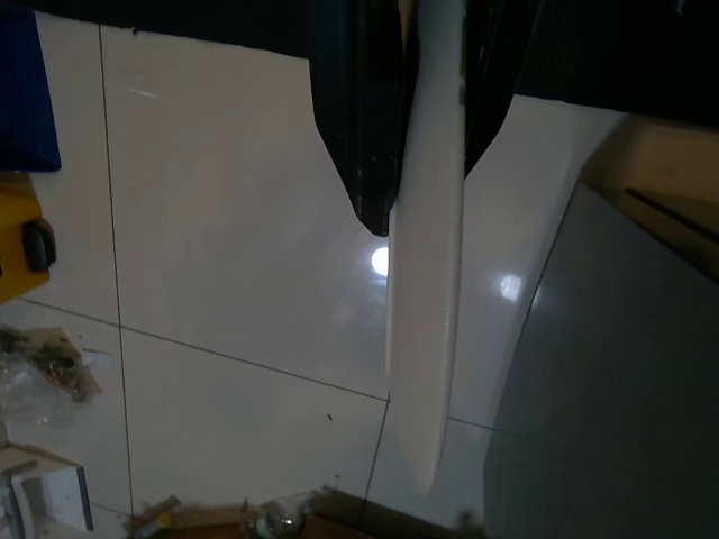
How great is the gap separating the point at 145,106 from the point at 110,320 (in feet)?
1.19

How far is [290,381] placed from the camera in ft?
2.25

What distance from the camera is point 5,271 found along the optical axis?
0.66 metres

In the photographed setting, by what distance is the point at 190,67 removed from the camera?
54.0 centimetres

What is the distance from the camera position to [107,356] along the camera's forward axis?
0.76 metres

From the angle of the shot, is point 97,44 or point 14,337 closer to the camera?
point 97,44

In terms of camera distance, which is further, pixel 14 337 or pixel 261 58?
pixel 14 337

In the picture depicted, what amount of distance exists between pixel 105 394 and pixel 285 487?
0.37m

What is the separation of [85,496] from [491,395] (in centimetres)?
82.6

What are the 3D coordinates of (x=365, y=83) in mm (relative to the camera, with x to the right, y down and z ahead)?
(1, -29, 65)

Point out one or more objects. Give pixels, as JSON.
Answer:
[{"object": "thin flat white panel", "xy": [426, 292]}]

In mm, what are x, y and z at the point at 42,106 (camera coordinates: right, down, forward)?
(-438, -243, 602)

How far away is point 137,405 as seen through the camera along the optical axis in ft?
2.56

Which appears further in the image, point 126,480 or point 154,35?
point 126,480

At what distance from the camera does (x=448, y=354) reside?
0.07 metres

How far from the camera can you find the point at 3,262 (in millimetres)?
657

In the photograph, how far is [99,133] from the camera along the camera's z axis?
60.5 centimetres

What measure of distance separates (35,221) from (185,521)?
614 millimetres
